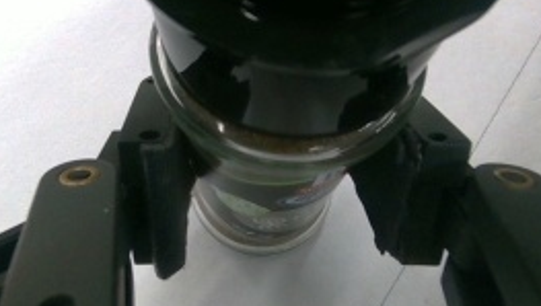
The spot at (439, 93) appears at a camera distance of 6in.
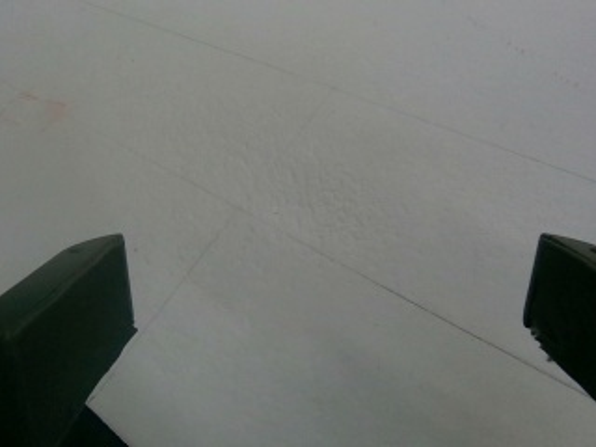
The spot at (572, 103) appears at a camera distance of 8in.
